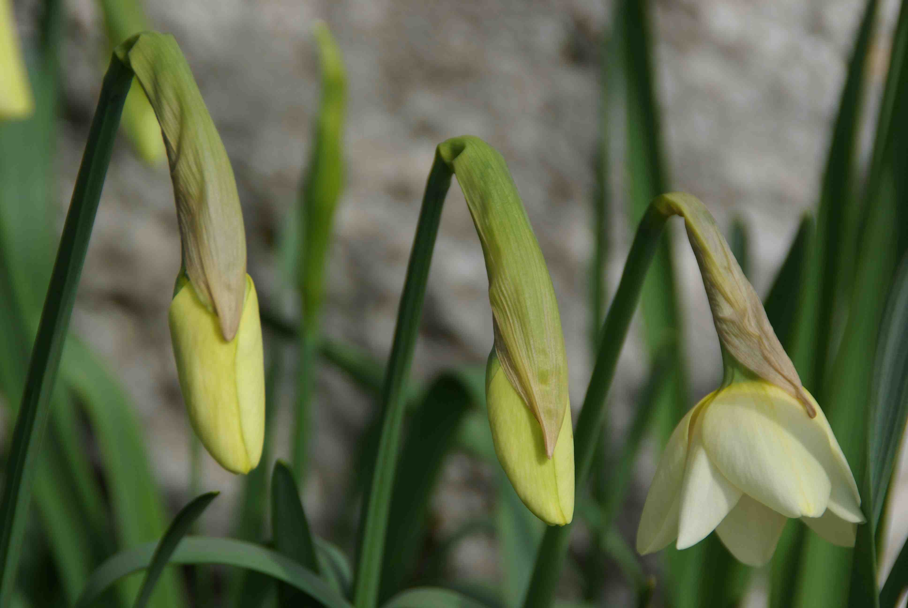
In the real world, the longest dimension of the daffodil bud located at (209,264) is about 0.065 m.
From the image, the width of the yellow petal located at (221,377) is estimated at 0.012 m.
Along its longest axis, the yellow petal located at (221,377) measures 0.029 m.
Measured along its longest side, the dried papery sheath located at (515,283) is about 0.048 m.
